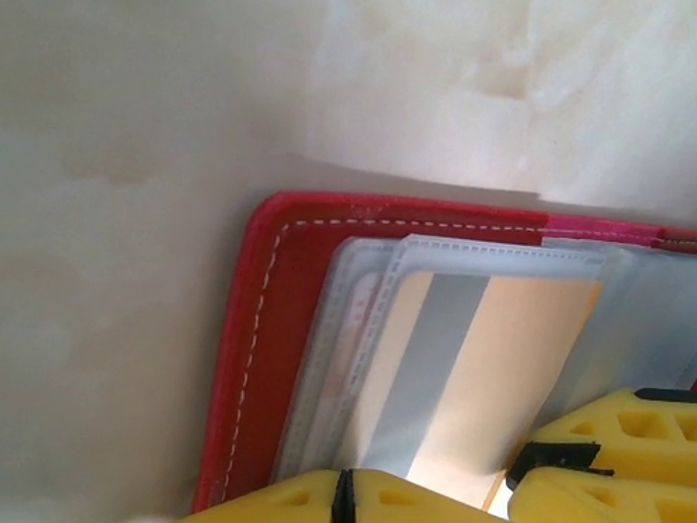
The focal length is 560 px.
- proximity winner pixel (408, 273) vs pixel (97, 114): pixel (97, 114)
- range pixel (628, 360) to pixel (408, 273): 8.6 cm
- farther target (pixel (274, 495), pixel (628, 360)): pixel (628, 360)
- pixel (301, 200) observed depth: 7.0 cm
